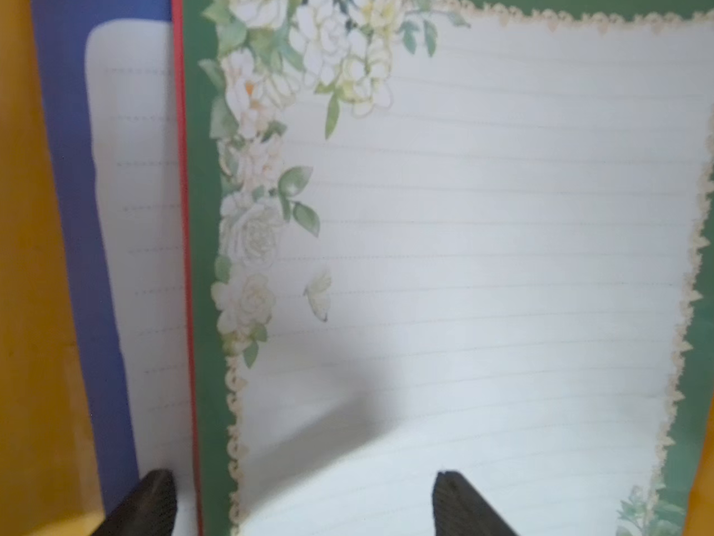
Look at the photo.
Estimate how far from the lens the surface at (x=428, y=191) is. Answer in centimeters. 10.3
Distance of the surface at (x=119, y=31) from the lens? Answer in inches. 2.9
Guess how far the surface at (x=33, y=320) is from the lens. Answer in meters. 0.073
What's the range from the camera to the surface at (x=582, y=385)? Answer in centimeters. 13.3
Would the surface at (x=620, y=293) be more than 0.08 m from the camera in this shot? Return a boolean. True
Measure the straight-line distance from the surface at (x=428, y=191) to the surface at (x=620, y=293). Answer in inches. 2.9
